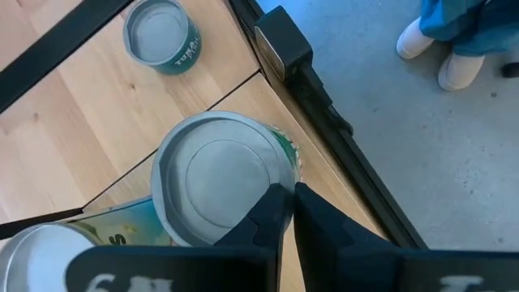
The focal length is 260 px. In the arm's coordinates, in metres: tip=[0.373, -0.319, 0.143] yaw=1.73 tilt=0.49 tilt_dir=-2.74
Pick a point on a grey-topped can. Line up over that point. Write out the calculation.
Grey-topped can: at (220, 177)
Where the gripper would land: (292, 187)
Gap right in the image ≈ -0.028 m
Gap up in the image ≈ 0.008 m
Image right, in the arm's axes = (cos(yaw), sin(yaw)) = (cos(1.73), sin(1.73)) = (-0.159, 0.987)
Image up, in the arm's axes = (-sin(yaw), cos(yaw)) = (-0.987, -0.159)
Move = gap right × image right + gap up × image up = -0.028 × (-0.159, 0.987) + 0.008 × (-0.987, -0.159) = (-0.003, -0.029) m
Target = tip + move = (0.373, -0.319) + (-0.003, -0.029) = (0.370, -0.348) m
Length of the move = √((-0.003)² + (-0.029)²) = 0.029 m
Lined up already (within 0.02 m)? 0.029 ≥ 0.02, so no
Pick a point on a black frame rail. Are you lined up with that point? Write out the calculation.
Black frame rail: at (336, 133)
Where the gripper would land: (292, 187)
Gap right in the image ≈ 0.041 m
Gap up in the image ≈ 0.050 m
Image right, in the arm's axes = (cos(yaw), sin(yaw)) = (cos(1.73), sin(1.73)) = (-0.159, 0.987)
Image up, in the arm's axes = (-sin(yaw), cos(yaw)) = (-0.987, -0.159)
Move = gap right × image right + gap up × image up = 0.041 × (-0.159, 0.987) + 0.050 × (-0.987, -0.159) = (-0.056, 0.033) m
Target = tip + move = (0.373, -0.319) + (-0.056, 0.033) = (0.317, -0.286) m
Length of the move = √((-0.056)² + 0.033²) = 0.065 m
Lined up (within 0.02 m)? 0.065 ≥ 0.02, so no
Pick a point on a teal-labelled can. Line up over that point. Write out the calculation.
Teal-labelled can: at (161, 34)
Where the gripper would land: (292, 187)
Gap right in the image ≈ -0.118 m
Gap up in the image ≈ 0.142 m
Image right, in the arm's axes = (cos(yaw), sin(yaw)) = (cos(1.73), sin(1.73)) = (-0.159, 0.987)
Image up, in the arm's axes = (-sin(yaw), cos(yaw)) = (-0.987, -0.159)
Move = gap right × image right + gap up × image up = -0.118 × (-0.159, 0.987) + 0.142 × (-0.987, -0.159) = (-0.121, -0.139) m
Target = tip + move = (0.373, -0.319) + (-0.121, -0.139) = (0.252, -0.458) m
Length of the move = √((-0.121)² + (-0.139)²) = 0.184 m
Lined up already (within 0.02 m)? 0.184 ≥ 0.02, so no
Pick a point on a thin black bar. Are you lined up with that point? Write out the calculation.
Thin black bar: at (61, 49)
Where the gripper would land: (292, 187)
Gap right in the image ≈ -0.068 m
Gap up in the image ≈ 0.047 m
Image right, in the arm's axes = (cos(yaw), sin(yaw)) = (cos(1.73), sin(1.73)) = (-0.159, 0.987)
Image up, in the arm's axes = (-sin(yaw), cos(yaw)) = (-0.987, -0.159)
Move = gap right × image right + gap up × image up = -0.068 × (-0.159, 0.987) + 0.047 × (-0.987, -0.159) = (-0.036, -0.075) m
Target = tip + move = (0.373, -0.319) + (-0.036, -0.075) = (0.337, -0.394) m
Length of the move = √((-0.036)² + (-0.075)²) = 0.083 m
Lined up (within 0.02 m)? 0.083 ≥ 0.02, so no
